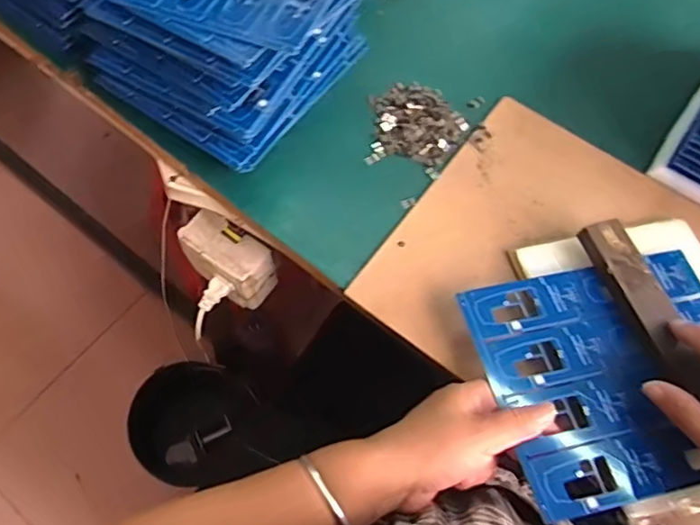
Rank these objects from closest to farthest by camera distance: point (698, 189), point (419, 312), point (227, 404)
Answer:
point (419, 312) → point (698, 189) → point (227, 404)

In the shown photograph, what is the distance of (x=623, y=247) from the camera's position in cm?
47.3

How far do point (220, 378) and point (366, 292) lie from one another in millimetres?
606

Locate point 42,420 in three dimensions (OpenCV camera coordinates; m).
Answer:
(-0.583, 0.302, 1.037)

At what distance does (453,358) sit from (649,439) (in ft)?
0.435

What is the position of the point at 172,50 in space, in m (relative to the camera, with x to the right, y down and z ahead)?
(-0.139, -0.165, 0.437)

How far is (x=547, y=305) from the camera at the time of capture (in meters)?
0.461

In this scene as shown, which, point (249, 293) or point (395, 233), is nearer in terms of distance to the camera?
point (395, 233)

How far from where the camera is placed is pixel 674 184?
54.3 cm

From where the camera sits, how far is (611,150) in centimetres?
56.3

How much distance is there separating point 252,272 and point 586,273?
0.277m

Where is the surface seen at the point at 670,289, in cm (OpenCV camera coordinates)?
(23.7, 2.0, 48.1)

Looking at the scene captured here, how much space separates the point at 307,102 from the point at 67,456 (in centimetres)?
88.3

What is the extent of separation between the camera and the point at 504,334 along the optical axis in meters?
0.441

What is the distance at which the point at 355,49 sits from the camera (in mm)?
559

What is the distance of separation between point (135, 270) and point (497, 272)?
861mm

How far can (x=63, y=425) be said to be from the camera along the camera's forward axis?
1.056 metres

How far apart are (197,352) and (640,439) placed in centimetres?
84.1

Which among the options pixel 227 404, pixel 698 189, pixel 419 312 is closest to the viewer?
pixel 419 312

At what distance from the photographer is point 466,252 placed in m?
0.499

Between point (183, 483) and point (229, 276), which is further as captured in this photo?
point (183, 483)

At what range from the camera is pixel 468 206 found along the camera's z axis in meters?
0.519

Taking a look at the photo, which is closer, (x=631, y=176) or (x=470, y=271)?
(x=470, y=271)
